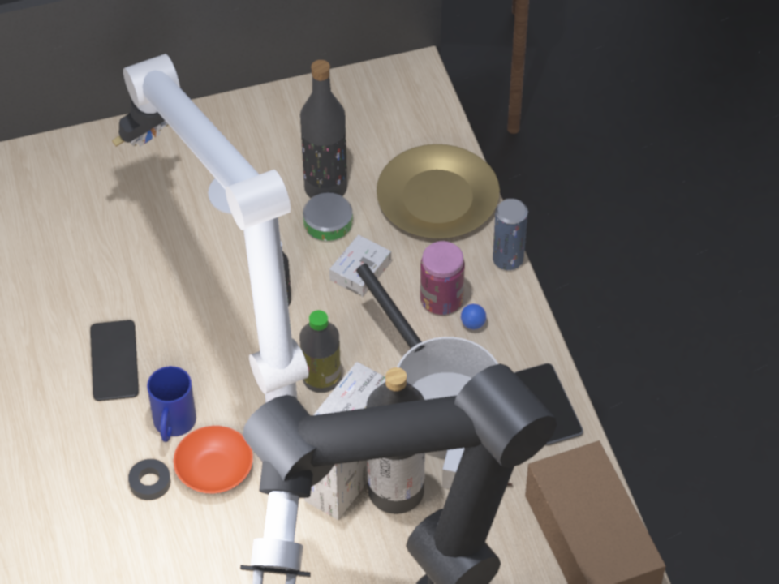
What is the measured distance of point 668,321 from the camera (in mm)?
4230

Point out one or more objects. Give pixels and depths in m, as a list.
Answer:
- mug [171, 401]: 3.070 m
- bowl [213, 459]: 3.116 m

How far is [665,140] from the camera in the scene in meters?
4.54

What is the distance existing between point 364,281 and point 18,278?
60.4cm

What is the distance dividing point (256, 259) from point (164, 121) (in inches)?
22.29

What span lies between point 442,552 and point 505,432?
0.29m

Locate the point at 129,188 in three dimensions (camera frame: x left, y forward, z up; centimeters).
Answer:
(45.3, 345.7, 18.0)

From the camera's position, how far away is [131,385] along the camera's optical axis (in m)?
3.20

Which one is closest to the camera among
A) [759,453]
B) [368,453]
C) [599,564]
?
[368,453]

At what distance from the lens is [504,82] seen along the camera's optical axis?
183.10 inches

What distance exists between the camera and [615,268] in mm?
4316

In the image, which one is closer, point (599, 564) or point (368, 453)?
point (368, 453)

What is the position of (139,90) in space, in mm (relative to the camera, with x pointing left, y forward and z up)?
(386, 3070, 312)

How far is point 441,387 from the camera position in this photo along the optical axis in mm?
3197

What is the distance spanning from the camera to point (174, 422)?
10.220 feet

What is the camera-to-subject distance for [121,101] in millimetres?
3534

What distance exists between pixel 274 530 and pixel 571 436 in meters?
0.62

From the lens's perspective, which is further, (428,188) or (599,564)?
(428,188)
